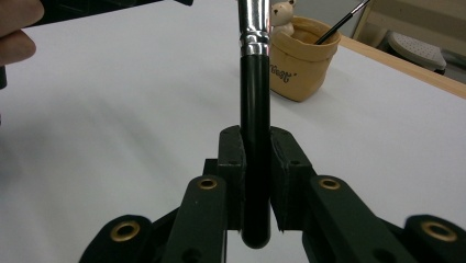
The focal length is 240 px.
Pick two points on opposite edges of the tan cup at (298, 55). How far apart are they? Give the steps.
True size ≈ 10.0 cm
Endpoints: (282, 94), (314, 20)
Size in the image = √((314 − 282)² + (94 − 20)²) = 81 px
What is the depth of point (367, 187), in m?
0.220
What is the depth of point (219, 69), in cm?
34.2
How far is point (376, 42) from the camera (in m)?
1.713
